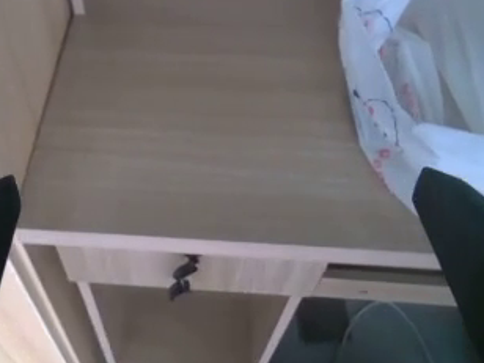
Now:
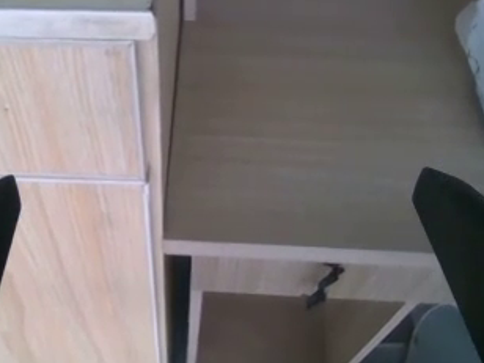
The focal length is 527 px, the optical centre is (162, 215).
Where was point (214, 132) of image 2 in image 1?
[83, 124]
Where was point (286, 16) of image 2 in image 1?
[178, 11]
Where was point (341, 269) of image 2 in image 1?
[197, 259]
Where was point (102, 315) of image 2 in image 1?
out of view
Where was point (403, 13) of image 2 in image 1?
[294, 9]
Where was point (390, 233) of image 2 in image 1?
[238, 223]
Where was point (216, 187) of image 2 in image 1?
[74, 178]
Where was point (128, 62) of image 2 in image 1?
out of view
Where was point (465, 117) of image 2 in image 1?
[336, 110]
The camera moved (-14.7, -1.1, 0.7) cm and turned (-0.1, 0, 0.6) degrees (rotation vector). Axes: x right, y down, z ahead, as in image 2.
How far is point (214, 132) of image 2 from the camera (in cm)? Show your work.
Same point in image 1: (83, 124)
Lens distortion: small
Corrected for the turn = (83, 124) rotated by (0.1, 0, -0.6) degrees = (82, 124)
Disparity in x = 82 - 214 = -132 px
Pixels from centre = 82 - 162 = -80 px
Depth = (focal length × move right - pixels from centre × move ahead) / disparity = (527 × (-14.7) - (-80) × 0.7) / (-132) = (-7746.9 - (-56)) / (-132) = -7690.9 / (-132) = 58.3 cm
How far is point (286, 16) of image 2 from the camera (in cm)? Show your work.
Same point in image 1: (178, 11)
Lens distortion: small
Corrected for the turn = (178, 11) rotated by (0.1, 0, -0.6) degrees = (176, 10)
Disparity in x = 176 - 286 = -110 px
Pixels from centre = 176 - 162 = 14 px
Depth = (focal length × move right - pixels from centre × move ahead) / disparity = (527 × (-14.7) - 14 × 0.7) / (-110) = (-7746.9 - 9.8) / (-110) = -7756.7 / (-110) = 70.5 cm
